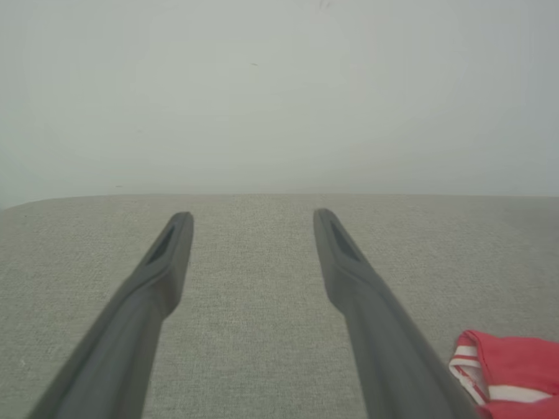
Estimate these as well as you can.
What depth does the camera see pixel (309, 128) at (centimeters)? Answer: Estimated at 56.6 cm.
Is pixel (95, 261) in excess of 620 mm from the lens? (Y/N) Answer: N
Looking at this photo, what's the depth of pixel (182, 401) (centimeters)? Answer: 19.1 cm or so.
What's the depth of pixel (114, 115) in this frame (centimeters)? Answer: 52.9 cm from the camera.
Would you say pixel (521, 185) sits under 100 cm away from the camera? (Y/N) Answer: Y
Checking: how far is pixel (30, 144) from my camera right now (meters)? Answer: Close to 0.547 m.
